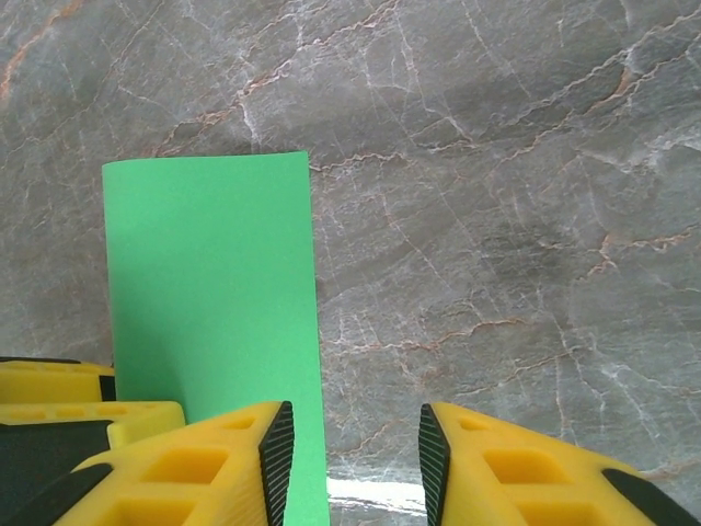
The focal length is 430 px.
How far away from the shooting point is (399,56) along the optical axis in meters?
0.15

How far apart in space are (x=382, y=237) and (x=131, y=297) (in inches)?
4.16

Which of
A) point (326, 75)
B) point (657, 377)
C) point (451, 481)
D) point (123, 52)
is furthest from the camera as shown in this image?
point (123, 52)

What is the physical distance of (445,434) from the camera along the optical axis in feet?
0.24

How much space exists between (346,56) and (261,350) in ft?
0.39

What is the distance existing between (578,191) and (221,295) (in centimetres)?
13.5

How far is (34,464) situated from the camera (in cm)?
11.6

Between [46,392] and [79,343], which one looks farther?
[79,343]

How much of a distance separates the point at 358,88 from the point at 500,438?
13.2cm

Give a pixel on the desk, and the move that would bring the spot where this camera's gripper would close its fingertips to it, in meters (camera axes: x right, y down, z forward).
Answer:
(493, 219), offset (0.046, -0.049, 0.050)

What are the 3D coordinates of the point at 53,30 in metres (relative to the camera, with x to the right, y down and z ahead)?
(-0.156, -0.119, 0.220)

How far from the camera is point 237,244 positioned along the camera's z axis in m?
0.17

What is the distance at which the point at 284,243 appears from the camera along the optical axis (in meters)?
0.17

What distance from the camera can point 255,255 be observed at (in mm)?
172

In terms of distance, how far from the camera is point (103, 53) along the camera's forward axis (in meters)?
0.21

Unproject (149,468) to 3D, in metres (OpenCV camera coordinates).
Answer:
(-0.031, 0.032, 0.064)

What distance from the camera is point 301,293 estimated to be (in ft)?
0.55

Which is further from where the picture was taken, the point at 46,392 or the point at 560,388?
the point at 46,392
